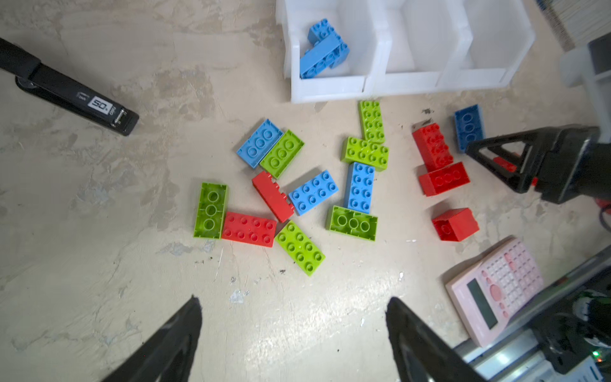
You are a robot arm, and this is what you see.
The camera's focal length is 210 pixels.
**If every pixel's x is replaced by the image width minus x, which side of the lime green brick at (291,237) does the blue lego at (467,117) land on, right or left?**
Left.

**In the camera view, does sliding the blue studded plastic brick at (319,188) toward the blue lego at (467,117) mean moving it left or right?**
Right.

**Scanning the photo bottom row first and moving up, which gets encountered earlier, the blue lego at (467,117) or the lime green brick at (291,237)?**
The lime green brick.

